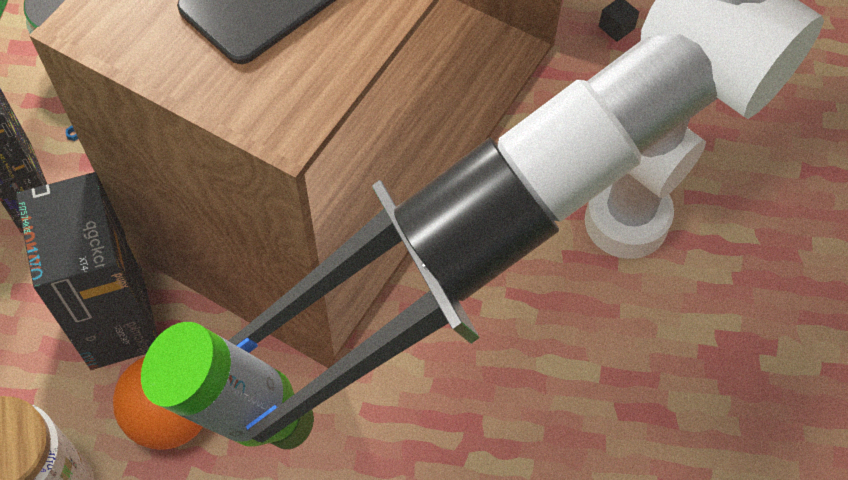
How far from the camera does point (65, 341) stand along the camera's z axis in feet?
3.136

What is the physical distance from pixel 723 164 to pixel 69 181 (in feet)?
1.973

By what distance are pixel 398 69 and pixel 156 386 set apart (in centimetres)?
61.3

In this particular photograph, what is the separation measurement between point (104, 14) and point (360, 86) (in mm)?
184

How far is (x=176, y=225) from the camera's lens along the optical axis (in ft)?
2.838

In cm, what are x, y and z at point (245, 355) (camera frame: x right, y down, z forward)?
(-9.2, 6.0, 56.2)

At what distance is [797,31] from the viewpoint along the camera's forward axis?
0.498 metres

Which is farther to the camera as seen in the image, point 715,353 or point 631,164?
point 715,353

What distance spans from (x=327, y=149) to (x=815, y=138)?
18.77 inches

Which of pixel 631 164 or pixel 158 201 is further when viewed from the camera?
pixel 158 201

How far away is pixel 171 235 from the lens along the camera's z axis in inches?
35.11

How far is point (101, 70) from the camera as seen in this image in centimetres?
70.9

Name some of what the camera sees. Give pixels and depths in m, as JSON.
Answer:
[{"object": "box", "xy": [87, 270], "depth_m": 0.807}, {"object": "cube", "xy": [618, 19], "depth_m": 1.102}]

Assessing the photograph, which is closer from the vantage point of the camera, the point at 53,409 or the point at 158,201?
the point at 158,201

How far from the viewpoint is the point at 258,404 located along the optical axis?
0.561 m

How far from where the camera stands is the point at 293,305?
0.586m

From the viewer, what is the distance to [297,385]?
0.938m

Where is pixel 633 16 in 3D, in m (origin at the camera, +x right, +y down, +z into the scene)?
(0.213, -0.227, 1.104)
